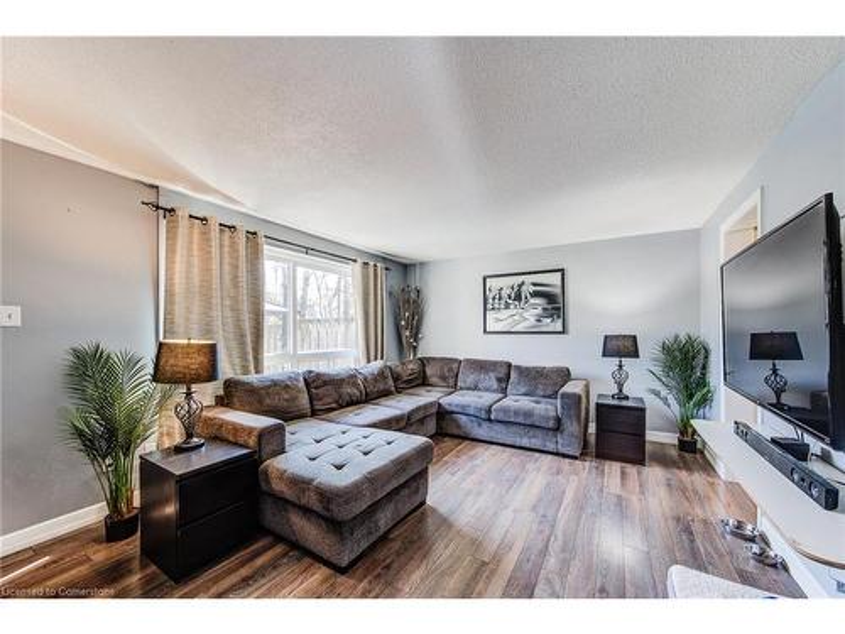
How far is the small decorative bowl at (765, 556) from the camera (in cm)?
168.8
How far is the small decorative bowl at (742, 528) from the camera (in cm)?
190.9
